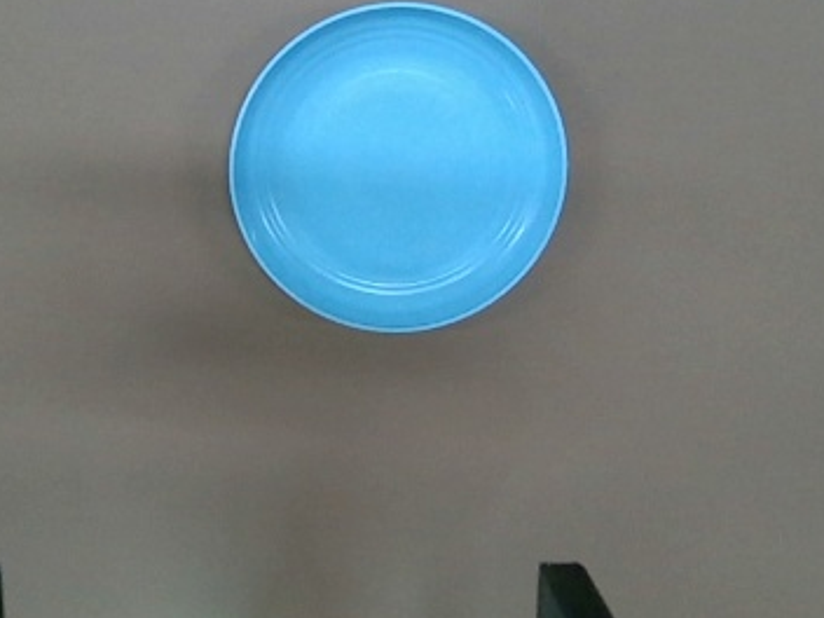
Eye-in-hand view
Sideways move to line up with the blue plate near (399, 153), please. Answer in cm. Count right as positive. 5.1
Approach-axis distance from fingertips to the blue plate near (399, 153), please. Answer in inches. 15.3
